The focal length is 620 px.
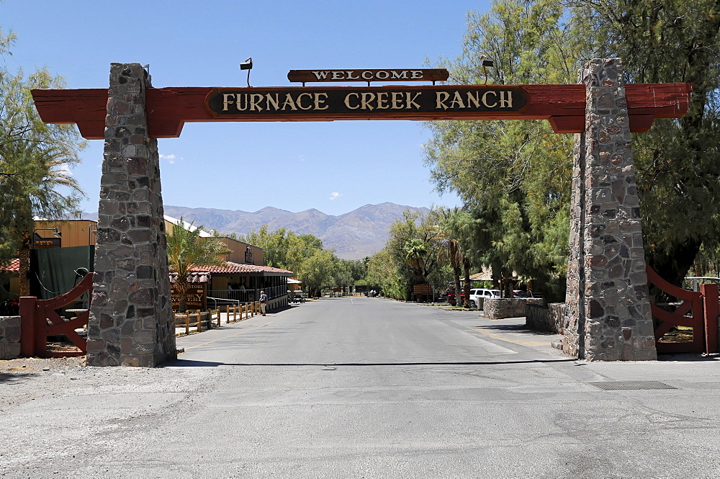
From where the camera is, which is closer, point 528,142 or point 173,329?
point 173,329

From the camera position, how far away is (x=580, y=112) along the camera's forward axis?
42.0 ft

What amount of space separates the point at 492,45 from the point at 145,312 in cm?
2022

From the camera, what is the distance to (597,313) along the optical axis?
39.9ft

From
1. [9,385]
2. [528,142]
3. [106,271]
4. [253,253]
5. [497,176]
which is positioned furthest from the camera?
[253,253]

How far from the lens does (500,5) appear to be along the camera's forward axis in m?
26.2

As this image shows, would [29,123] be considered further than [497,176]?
No

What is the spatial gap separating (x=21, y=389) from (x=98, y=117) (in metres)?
5.76

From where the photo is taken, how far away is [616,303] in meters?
12.2

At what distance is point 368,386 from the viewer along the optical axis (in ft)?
32.0

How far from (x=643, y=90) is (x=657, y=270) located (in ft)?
24.1

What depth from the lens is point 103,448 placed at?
20.4 feet

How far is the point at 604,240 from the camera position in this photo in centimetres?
1237

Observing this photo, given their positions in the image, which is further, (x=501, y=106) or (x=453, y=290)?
(x=453, y=290)

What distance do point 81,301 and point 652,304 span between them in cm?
1958

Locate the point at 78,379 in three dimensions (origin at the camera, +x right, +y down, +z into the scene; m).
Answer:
(-4.82, 2.40, 10.55)

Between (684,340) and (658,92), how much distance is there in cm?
668

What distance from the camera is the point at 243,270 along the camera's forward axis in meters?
44.5

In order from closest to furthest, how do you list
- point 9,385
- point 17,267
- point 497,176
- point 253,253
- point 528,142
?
point 9,385 → point 528,142 → point 497,176 → point 17,267 → point 253,253

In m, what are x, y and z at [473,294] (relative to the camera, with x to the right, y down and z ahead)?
(10.79, 5.27, 58.69)

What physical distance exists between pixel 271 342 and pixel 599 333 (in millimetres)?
9888

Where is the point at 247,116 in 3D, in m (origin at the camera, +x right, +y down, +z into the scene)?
(-2.32, -2.53, 12.70)

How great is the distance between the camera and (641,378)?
10.1 meters
